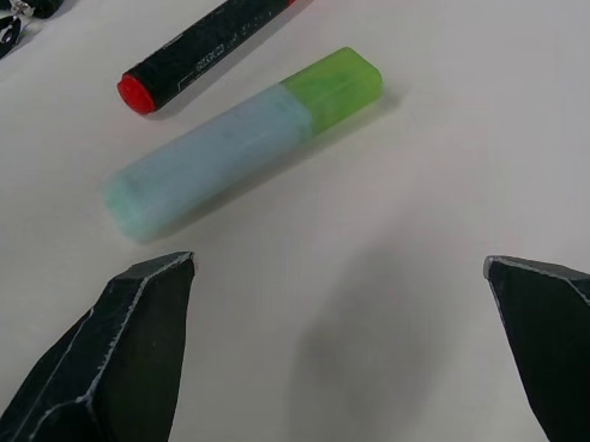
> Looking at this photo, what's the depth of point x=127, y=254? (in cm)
17
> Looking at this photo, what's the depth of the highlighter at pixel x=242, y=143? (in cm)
18
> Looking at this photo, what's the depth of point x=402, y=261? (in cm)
16
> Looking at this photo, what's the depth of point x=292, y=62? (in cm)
22
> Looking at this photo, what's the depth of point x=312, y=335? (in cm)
15
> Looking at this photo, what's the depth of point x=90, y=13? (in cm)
25
